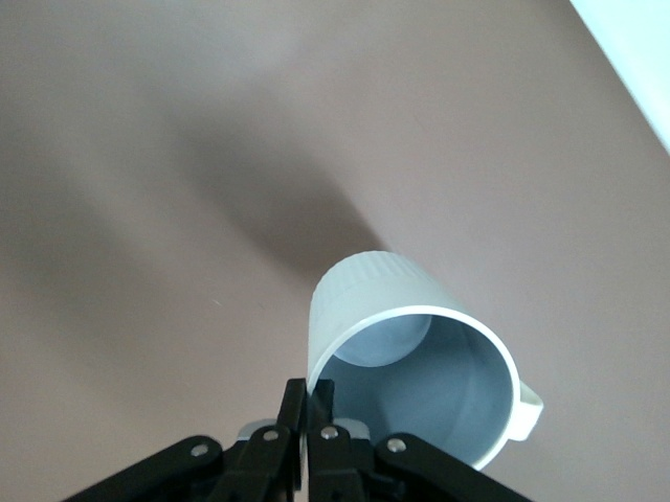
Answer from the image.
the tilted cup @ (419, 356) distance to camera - 22 centimetres
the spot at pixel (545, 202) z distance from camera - 33 centimetres
